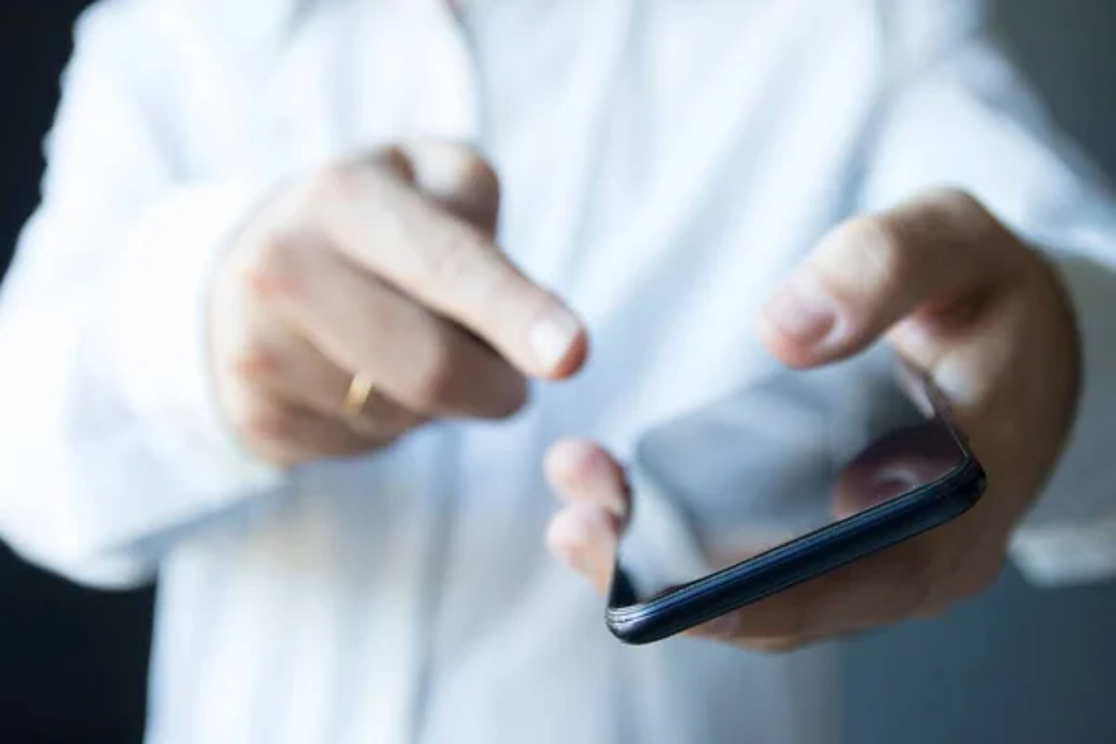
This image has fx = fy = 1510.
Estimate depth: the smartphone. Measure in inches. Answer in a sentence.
I'd estimate 12.0 inches.
